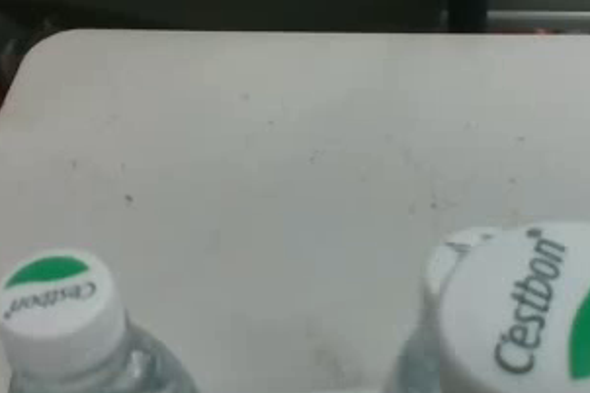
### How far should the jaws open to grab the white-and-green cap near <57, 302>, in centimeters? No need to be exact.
3 cm

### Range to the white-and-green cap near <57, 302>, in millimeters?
302 mm

